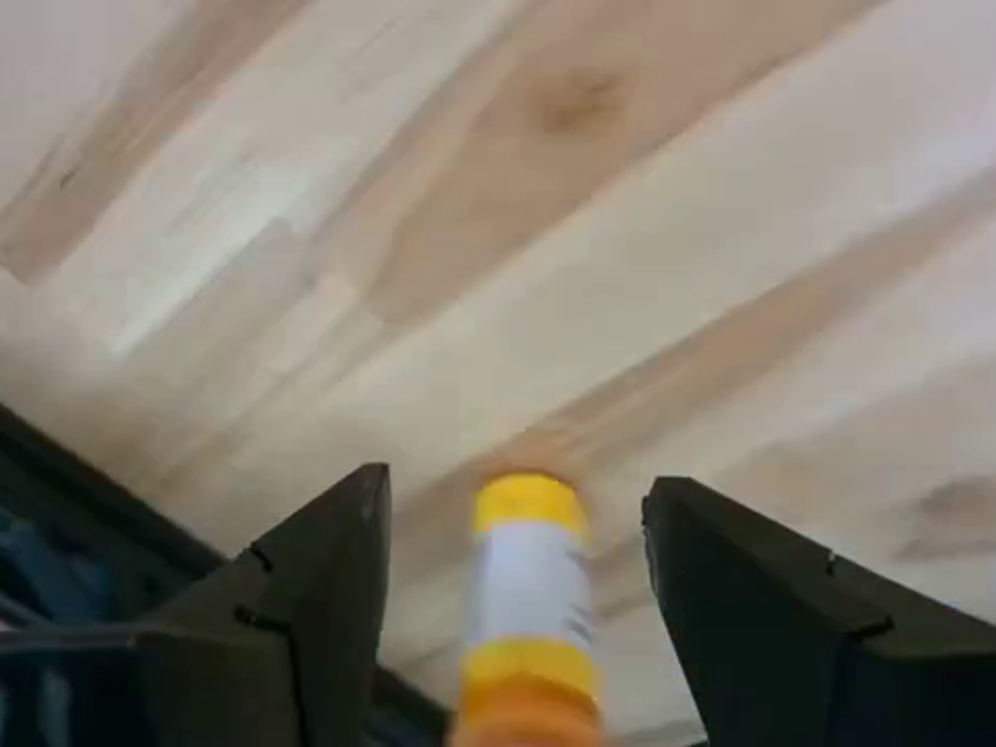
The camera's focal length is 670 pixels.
Relative to the gripper, how far over to the left or right is the yellow-orange dropper bottle? -> It comes to 4 millimeters right.
Estimate the vertical offset, in the tool frame, from the end-effector axis to the yellow-orange dropper bottle. -> Nudge it 57 millimeters down.
Along the tool's pointing axis, how far past the tip is the yellow-orange dropper bottle? -> Approx. 21 millimeters.
